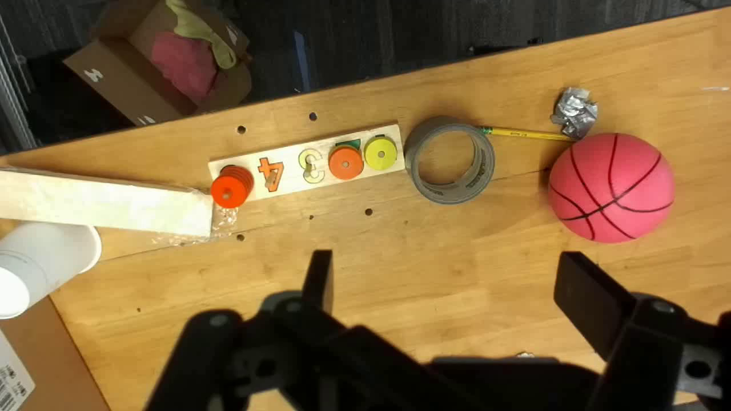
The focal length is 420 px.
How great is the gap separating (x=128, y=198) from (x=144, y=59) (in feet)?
2.714

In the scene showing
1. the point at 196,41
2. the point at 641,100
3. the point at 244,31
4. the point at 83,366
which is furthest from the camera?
the point at 244,31

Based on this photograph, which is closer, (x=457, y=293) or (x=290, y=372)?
(x=290, y=372)

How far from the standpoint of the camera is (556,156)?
19.60 inches

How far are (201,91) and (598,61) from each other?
3.253ft

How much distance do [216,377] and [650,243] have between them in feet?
2.031

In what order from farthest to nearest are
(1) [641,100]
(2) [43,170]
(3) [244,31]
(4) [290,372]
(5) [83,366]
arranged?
1. (3) [244,31]
2. (5) [83,366]
3. (1) [641,100]
4. (2) [43,170]
5. (4) [290,372]

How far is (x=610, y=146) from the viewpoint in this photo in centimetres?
43.2

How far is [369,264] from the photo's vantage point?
1.755 ft

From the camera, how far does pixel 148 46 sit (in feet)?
3.639

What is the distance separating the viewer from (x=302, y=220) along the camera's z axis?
19.85 inches

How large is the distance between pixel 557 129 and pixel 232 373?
0.480m

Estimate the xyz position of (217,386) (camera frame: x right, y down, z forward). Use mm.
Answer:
(-31, 36, 86)

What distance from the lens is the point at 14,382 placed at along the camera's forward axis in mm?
440

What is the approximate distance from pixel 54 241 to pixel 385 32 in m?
1.074

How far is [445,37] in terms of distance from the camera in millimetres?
1288

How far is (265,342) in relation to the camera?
4.37 inches

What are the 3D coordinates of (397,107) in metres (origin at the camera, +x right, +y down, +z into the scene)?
(0.033, -0.111, 0.461)

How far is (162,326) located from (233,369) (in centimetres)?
51.5

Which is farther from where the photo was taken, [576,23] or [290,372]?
[576,23]

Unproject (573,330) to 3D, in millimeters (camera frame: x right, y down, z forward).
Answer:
(295, 176, 601)

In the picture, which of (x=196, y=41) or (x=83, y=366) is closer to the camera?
(x=83, y=366)

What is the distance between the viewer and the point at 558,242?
21.37 inches
